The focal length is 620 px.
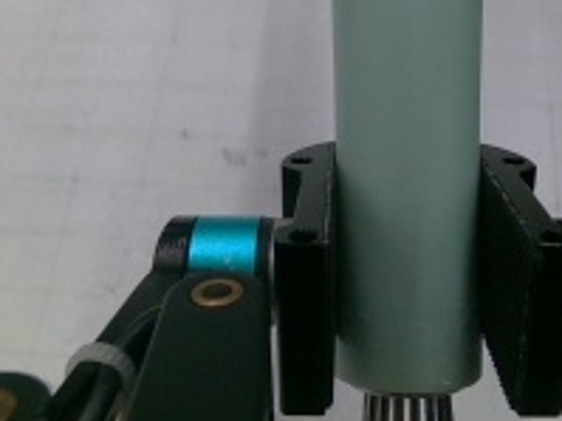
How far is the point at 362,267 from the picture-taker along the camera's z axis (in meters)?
0.087

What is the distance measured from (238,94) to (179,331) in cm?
17.4

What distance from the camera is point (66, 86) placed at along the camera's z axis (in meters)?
0.240

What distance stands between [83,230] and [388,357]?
0.509 ft

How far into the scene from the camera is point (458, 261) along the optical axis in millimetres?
84

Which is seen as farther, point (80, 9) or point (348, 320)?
point (80, 9)

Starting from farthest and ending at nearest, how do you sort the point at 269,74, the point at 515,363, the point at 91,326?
the point at 269,74 > the point at 91,326 > the point at 515,363

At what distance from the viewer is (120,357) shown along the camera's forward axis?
7.0 centimetres

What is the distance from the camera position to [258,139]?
0.223 m

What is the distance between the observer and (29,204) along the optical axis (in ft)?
0.737

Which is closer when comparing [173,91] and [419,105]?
[419,105]

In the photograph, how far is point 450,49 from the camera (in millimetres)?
79

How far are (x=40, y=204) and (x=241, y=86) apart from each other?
82 mm

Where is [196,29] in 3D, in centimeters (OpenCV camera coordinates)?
(-3.3, -7.2, 24.2)

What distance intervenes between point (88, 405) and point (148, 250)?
0.498 ft

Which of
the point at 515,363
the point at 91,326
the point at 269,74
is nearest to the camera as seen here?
the point at 515,363

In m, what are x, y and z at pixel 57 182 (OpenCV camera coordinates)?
(-0.079, -0.010, 0.226)

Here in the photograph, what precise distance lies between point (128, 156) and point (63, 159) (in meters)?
0.024

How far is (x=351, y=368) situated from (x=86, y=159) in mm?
163

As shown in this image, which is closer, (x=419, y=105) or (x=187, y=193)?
(x=419, y=105)

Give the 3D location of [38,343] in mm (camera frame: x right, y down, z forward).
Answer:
(-77, 42, 208)

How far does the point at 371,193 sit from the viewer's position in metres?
0.084

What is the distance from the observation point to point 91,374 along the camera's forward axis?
0.067 meters
